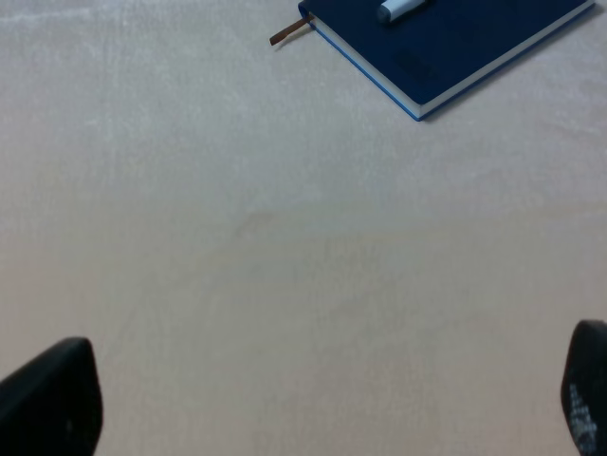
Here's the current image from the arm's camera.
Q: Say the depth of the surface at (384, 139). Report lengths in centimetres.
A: 42.7 cm
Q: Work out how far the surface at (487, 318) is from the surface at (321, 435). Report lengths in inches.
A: 4.9 in
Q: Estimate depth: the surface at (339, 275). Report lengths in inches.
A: 14.6 in
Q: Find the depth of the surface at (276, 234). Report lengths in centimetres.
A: 38.7 cm
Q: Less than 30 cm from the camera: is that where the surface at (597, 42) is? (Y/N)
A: N
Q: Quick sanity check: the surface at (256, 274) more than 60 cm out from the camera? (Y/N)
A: N
